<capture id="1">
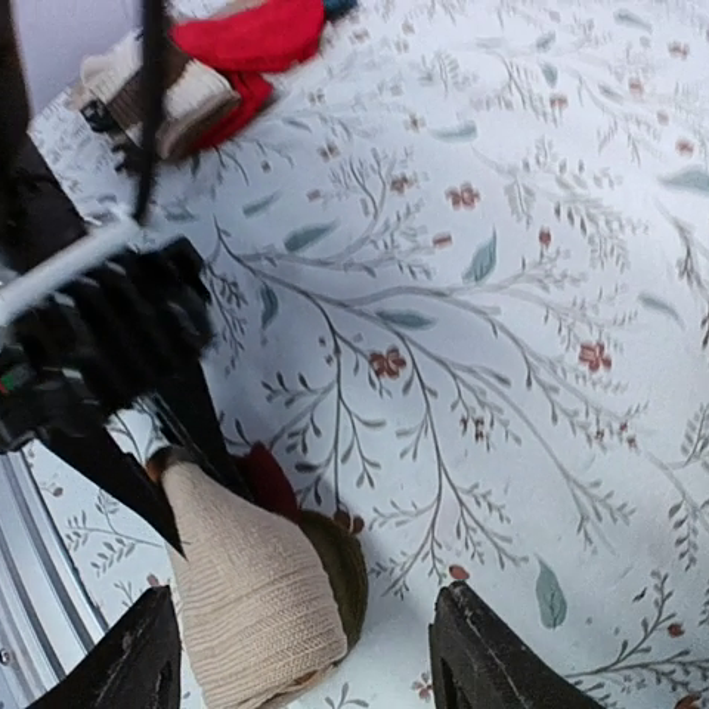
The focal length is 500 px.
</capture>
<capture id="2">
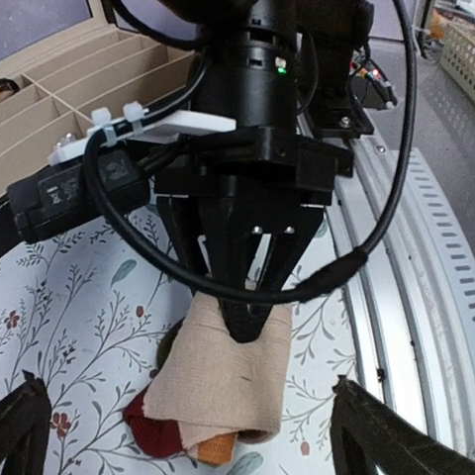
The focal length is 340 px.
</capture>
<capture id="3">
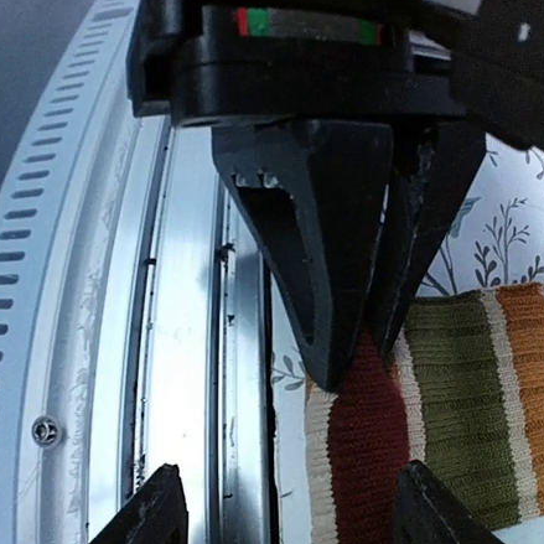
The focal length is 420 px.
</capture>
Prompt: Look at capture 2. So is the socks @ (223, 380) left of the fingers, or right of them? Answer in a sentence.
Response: For alignment with the socks @ (223, 380), the direction of travel is right.

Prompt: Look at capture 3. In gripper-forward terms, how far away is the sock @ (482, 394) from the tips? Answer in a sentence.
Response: The gripper's remaining advance to be level with the sock @ (482, 394) is 3.0 centimetres.

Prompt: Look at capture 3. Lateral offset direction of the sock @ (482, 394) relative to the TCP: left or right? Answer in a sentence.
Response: To line up with the sock @ (482, 394), the gripper must shift right.

